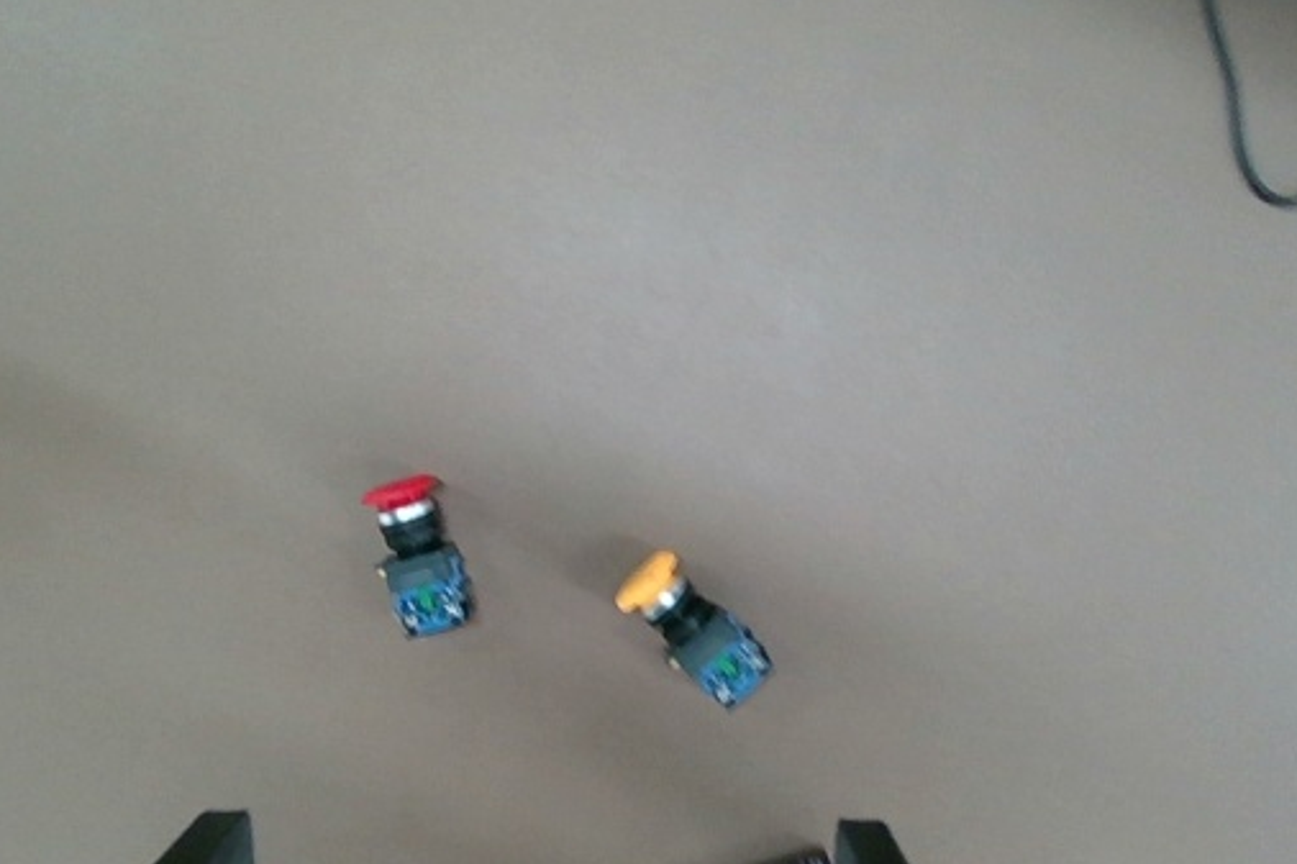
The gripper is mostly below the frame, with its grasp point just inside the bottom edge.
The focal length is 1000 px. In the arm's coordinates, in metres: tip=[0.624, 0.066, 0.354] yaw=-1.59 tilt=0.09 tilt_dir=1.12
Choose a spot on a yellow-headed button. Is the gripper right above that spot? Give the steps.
Yellow-headed button: pixel (654, 575)
Where the gripper would land: (645, 544)
Error right in the picture ≈ 0.005 m
Error up in the picture ≈ -0.012 m
Picture right, in the arm's axes = (cos(yaw), sin(yaw)) = (cos(-1.59), sin(-1.59)) = (-0.019, -1.000)
Picture up, in the arm's axes = (-sin(yaw), cos(yaw)) = (1.000, -0.019)
Move = error right * picture right + error up * picture up = 0.005 * (-0.019, -1.000) + (-0.012) * (1.000, -0.019) = (-0.012, -0.005) m
New position = tip + move = (0.624, 0.066) + (-0.012, -0.005) = (0.612, 0.061) m
Distance to move = sqrt((-0.012)^2 + (-0.005)^2) = 0.013 m
Lined up (within 0.02 m)? 0.013 < 0.02, so yes
